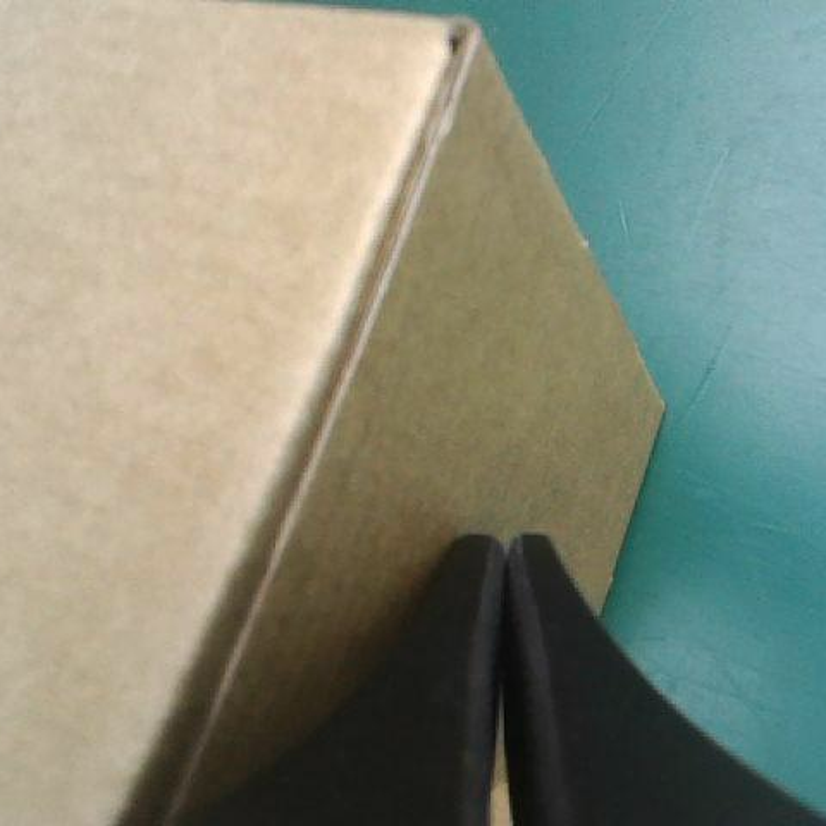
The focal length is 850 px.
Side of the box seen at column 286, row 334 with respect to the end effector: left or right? left
